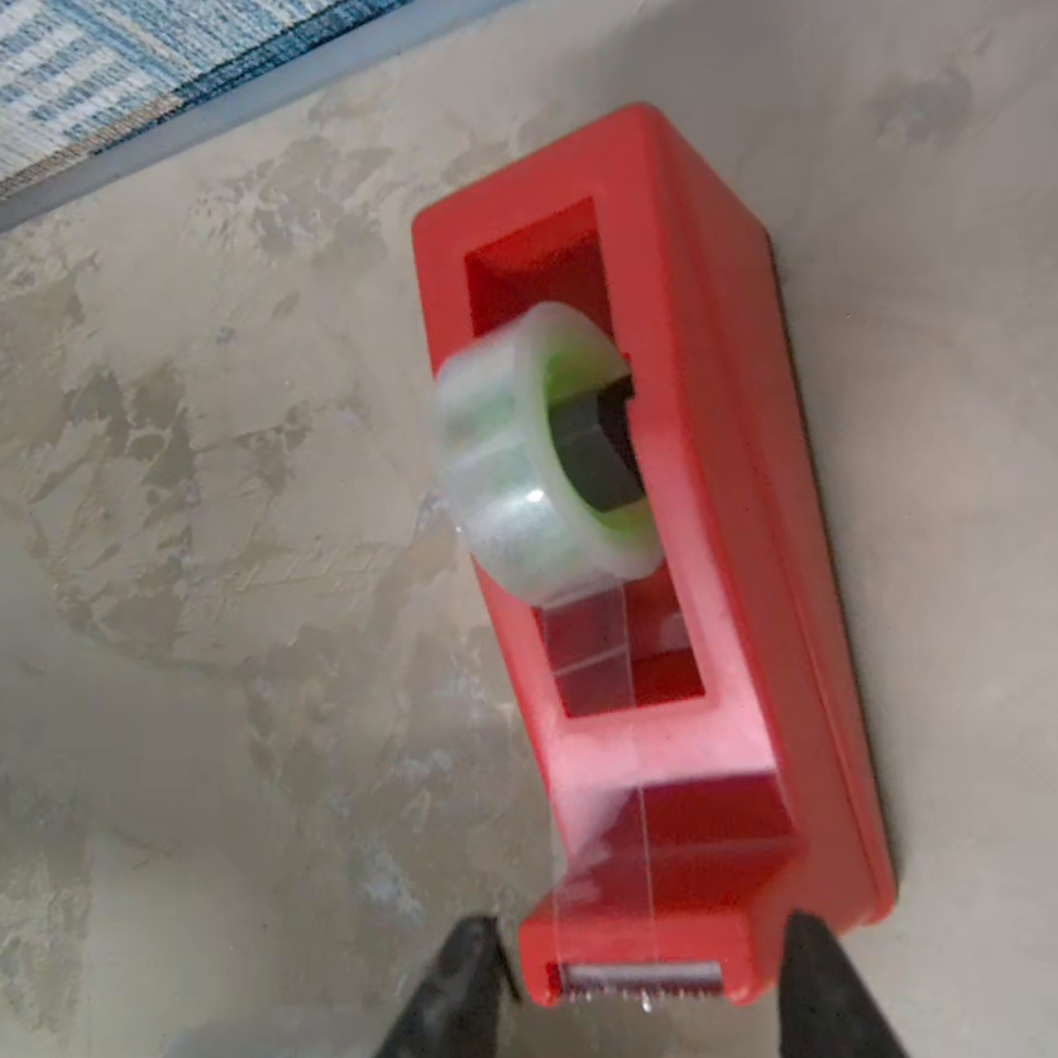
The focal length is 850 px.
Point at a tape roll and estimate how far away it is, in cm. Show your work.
Location: (546, 456)
Endpoints: (438, 476), (612, 443)
Span in pixels = sqrt((612 - 438)**2 + (476 - 443)**2) = 177 px
True span ~ 3.0 cm
Distance = focal length * true span / span in pixels = 850 * 3.0 / 177 = 14.4 cm
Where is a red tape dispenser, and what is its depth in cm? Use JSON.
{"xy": [676, 558], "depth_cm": 15.0}
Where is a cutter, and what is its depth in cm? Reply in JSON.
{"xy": [641, 975], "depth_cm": 13.9}
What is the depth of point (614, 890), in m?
0.149
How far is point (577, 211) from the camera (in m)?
0.163
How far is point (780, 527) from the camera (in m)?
0.171
